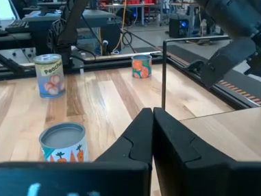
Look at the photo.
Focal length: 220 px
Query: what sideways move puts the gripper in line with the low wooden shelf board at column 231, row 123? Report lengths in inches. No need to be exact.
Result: 6 inches to the right
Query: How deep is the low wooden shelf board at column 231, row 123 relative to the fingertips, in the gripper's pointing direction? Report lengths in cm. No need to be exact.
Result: about 20 centimeters
